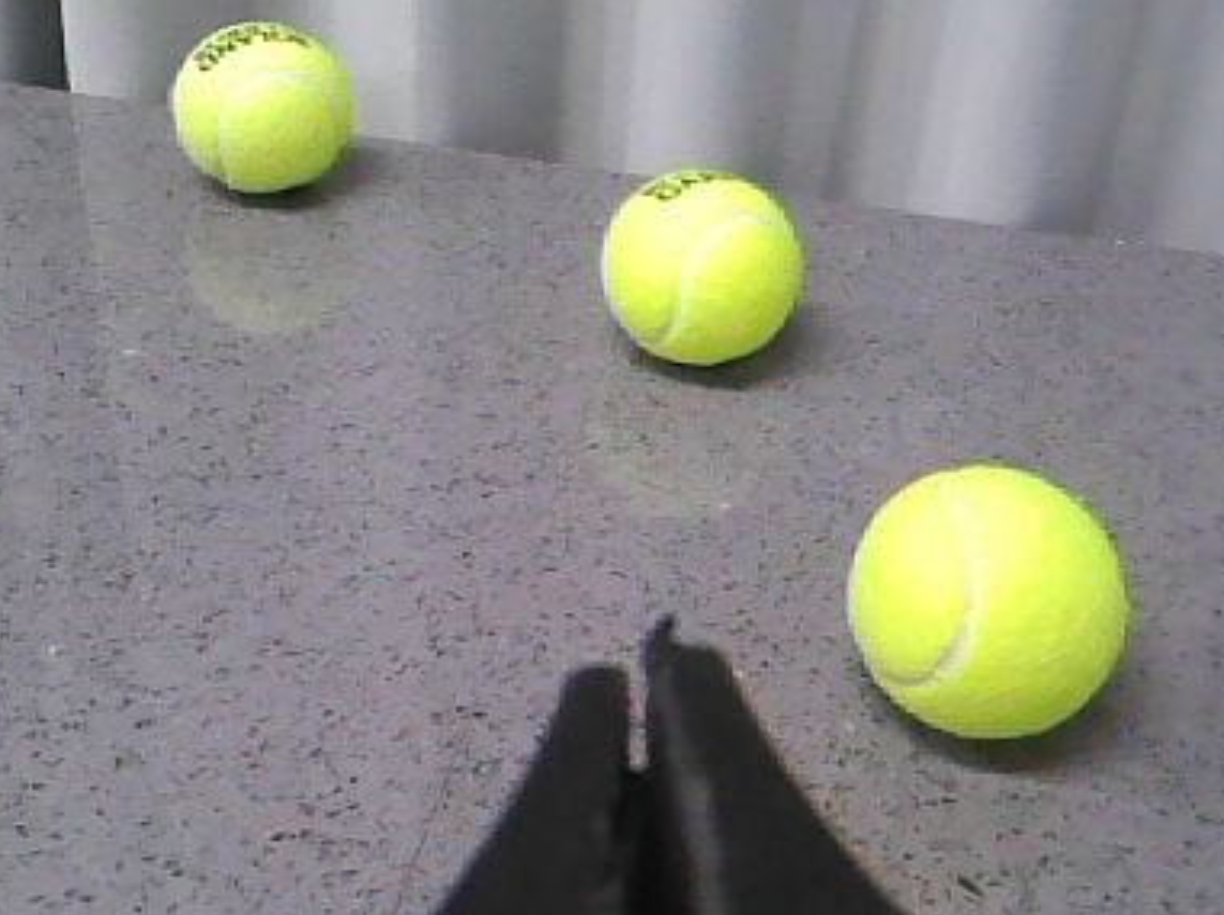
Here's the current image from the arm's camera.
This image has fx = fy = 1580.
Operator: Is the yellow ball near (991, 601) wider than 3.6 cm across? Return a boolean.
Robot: true
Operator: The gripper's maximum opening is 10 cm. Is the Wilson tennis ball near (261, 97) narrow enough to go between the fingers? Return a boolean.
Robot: true
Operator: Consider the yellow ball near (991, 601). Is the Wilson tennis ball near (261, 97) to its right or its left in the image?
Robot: left
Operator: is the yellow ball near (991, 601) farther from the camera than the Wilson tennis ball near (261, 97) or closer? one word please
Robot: closer
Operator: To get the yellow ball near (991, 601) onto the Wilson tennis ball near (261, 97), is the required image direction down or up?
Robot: up
